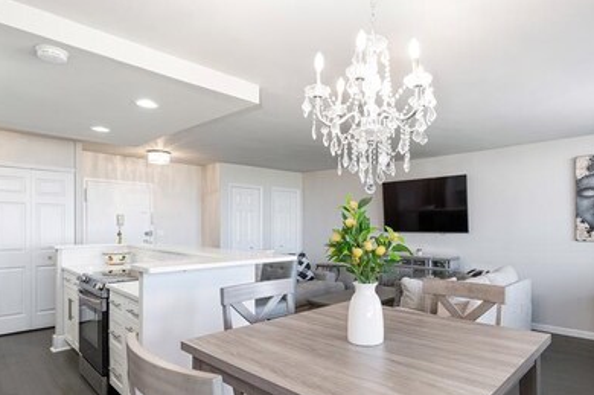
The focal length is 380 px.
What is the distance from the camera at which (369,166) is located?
8.82 feet

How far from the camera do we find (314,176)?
24.0 feet

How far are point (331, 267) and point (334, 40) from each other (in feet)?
13.4

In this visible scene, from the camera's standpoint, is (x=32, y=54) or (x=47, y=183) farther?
(x=47, y=183)

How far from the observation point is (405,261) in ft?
17.5

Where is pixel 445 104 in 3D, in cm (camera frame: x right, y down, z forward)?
(133, -81, 325)

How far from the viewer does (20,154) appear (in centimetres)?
476

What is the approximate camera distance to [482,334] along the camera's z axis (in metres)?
1.54

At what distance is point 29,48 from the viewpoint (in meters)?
2.22

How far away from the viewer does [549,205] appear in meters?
4.26

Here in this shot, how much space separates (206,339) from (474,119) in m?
3.28

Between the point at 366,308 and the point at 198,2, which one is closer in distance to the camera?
the point at 366,308

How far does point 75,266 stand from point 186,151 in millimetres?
2185

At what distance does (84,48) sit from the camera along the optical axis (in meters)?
2.19

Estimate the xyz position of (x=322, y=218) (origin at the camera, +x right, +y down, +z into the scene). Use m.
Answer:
(0.52, 0.43, 7.06)

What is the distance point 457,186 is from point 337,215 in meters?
2.23

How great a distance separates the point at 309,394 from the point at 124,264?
362cm

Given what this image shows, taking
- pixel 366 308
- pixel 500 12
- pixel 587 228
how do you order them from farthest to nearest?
1. pixel 587 228
2. pixel 500 12
3. pixel 366 308

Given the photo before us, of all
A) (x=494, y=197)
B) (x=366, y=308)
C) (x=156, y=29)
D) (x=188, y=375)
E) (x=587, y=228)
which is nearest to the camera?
(x=188, y=375)

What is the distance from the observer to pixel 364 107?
2215 millimetres

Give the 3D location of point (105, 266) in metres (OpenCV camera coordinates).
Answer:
(-2.01, 0.76, 4.21)

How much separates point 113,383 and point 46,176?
10.3 feet
